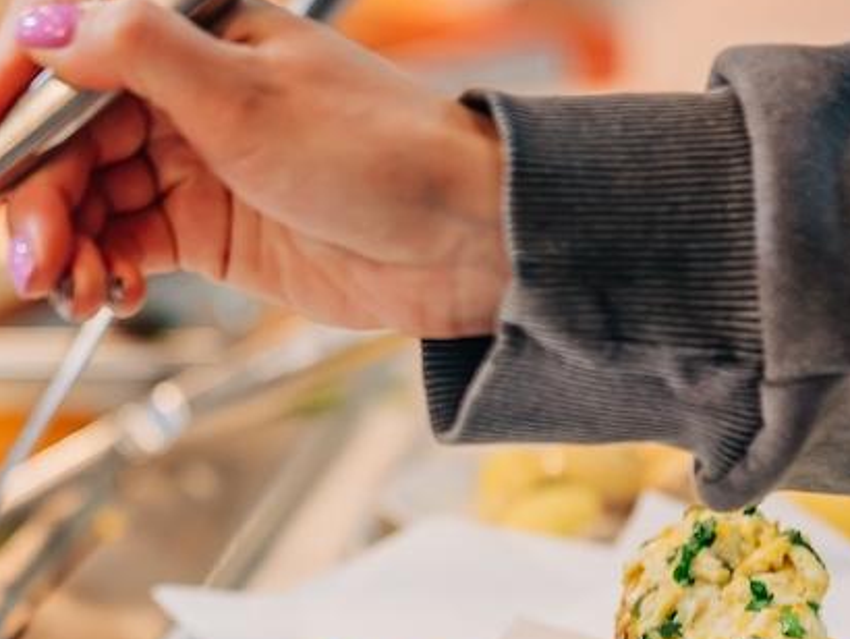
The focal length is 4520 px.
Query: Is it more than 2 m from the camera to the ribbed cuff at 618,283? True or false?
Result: false
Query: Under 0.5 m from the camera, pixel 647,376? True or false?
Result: false
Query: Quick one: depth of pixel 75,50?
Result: Roughly 1.33 m from the viewpoint.
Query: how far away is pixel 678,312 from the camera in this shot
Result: That's 1.31 m.
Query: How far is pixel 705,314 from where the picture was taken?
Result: Around 1.31 m.
